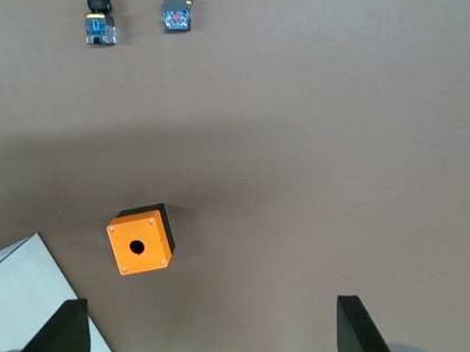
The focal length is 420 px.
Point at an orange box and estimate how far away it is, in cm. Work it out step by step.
Pixel: (141, 235)
Edge pixels: (112, 247), (170, 232)
Apparent span = √((170 − 112)² + (247 − 232)²) = 60 px
Physical span ≈ 8.5 cm
Distance = focal length × physical span / apparent span = 420 × 8.5 / 60 = 59.5 cm
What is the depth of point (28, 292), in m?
0.585
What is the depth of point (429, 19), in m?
0.577
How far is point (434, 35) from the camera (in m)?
0.582
